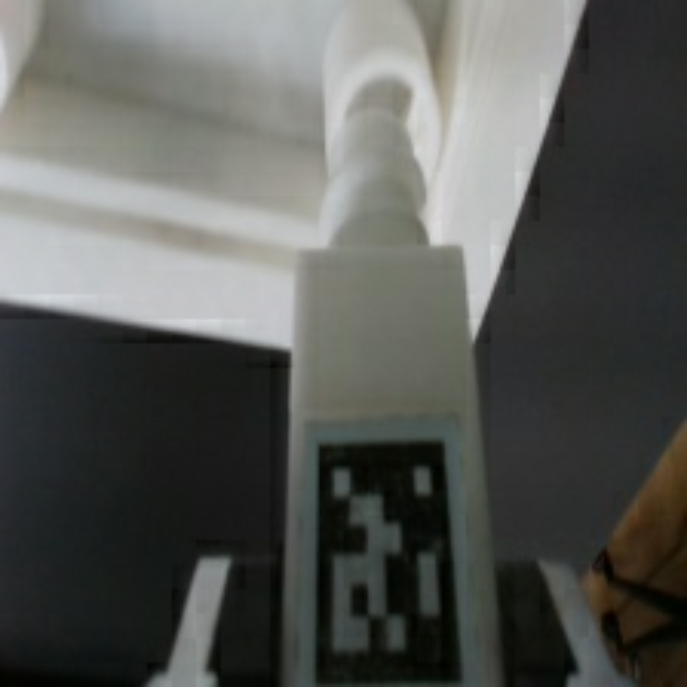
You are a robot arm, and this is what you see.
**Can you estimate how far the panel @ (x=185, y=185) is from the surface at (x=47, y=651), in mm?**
240

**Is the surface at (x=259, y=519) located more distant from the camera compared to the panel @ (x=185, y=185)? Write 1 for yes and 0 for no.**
1

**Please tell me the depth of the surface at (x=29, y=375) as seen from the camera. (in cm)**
20.3

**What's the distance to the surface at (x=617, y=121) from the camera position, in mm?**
174

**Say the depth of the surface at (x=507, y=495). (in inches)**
10.3

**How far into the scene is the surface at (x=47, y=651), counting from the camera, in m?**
0.296

